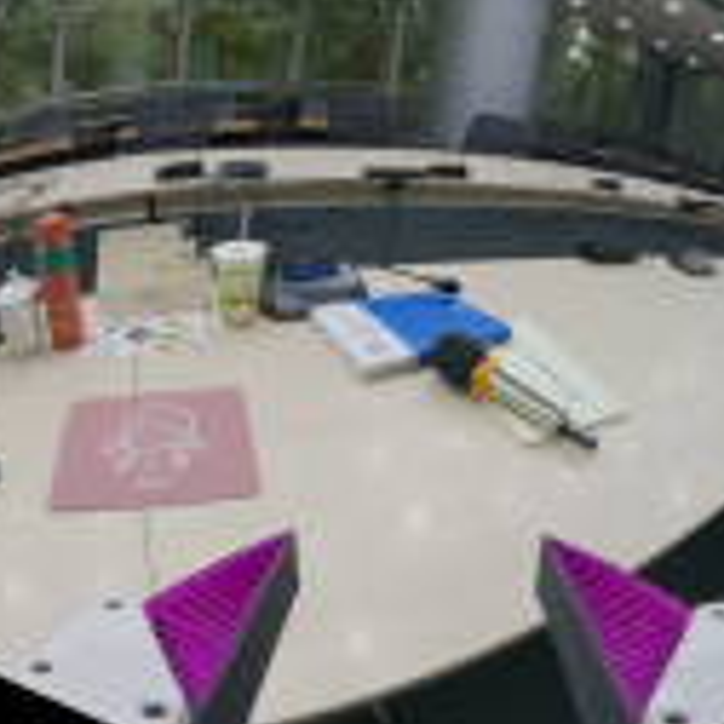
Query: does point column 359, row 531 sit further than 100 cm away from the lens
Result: no
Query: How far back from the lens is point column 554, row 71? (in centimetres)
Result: 615.6 cm
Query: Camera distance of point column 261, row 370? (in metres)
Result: 0.744 m
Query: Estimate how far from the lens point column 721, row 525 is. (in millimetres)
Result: 1472 mm
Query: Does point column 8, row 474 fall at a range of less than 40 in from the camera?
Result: yes
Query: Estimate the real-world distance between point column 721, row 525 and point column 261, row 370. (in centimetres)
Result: 177.2 cm
